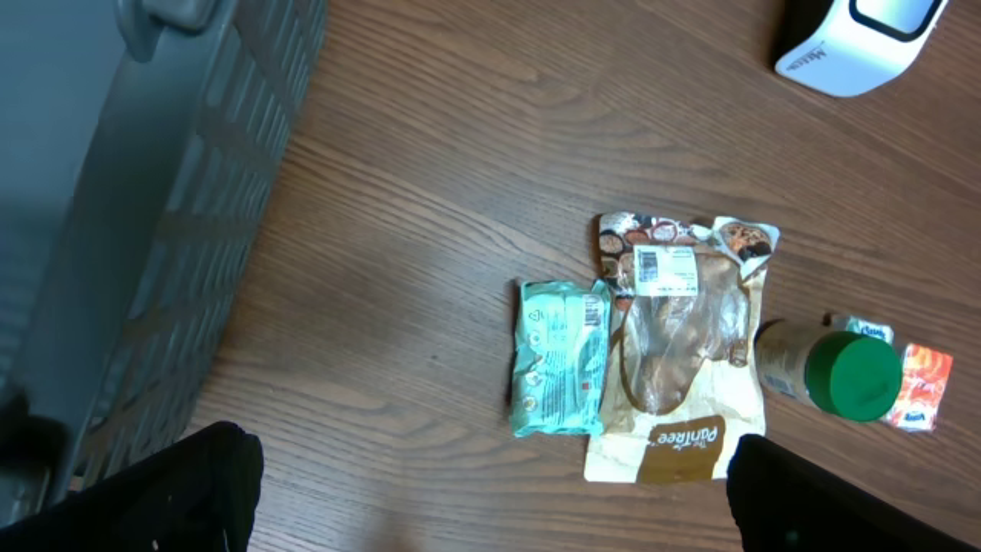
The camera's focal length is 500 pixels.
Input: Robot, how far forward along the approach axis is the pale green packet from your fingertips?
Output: 260 mm.
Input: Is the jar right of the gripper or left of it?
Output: Right.
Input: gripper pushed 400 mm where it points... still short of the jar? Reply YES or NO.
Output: NO.
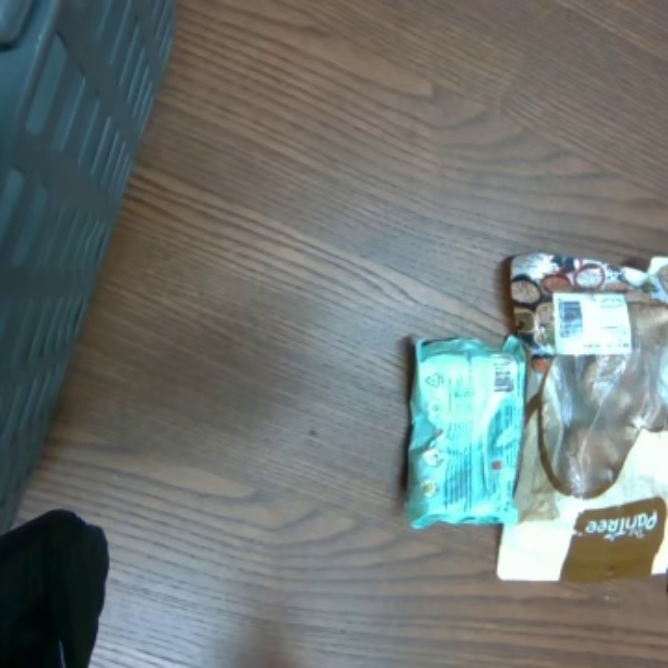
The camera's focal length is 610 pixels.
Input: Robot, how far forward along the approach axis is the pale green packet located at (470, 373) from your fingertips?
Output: 262 mm.
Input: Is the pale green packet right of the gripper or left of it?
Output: Right.
